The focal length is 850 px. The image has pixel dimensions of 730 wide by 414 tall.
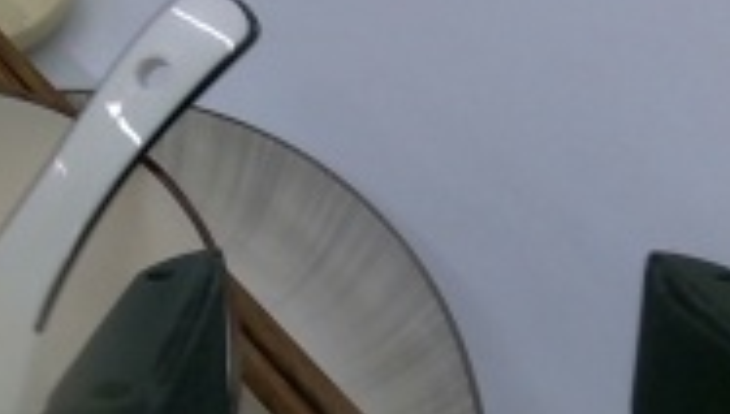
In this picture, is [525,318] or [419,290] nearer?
[419,290]

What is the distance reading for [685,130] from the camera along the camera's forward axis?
0.275 metres

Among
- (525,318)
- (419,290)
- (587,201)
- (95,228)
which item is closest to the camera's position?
(95,228)

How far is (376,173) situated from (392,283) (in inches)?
2.22

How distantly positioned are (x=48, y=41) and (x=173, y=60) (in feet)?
0.413

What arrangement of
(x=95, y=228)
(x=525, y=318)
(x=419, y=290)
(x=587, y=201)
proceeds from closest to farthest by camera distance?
(x=95, y=228) < (x=419, y=290) < (x=525, y=318) < (x=587, y=201)

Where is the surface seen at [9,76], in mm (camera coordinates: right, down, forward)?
(-87, -32, 210)

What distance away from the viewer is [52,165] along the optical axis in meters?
0.148

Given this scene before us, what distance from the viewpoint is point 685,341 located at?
8.6cm

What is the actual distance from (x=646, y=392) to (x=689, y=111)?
0.206 metres

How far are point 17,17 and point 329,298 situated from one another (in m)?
0.134

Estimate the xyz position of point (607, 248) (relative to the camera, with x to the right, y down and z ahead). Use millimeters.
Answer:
(70, 12, 245)

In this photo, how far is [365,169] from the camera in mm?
248

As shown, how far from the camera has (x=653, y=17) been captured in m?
0.303

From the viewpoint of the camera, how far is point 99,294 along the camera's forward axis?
150mm

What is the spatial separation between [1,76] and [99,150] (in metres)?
0.079

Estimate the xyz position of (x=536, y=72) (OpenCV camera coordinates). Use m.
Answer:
(0.056, -0.043, 0.280)

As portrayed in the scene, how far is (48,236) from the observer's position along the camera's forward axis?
0.485 feet

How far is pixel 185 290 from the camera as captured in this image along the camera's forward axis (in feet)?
0.299

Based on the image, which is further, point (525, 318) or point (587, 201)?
point (587, 201)

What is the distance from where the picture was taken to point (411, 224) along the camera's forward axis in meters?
0.240
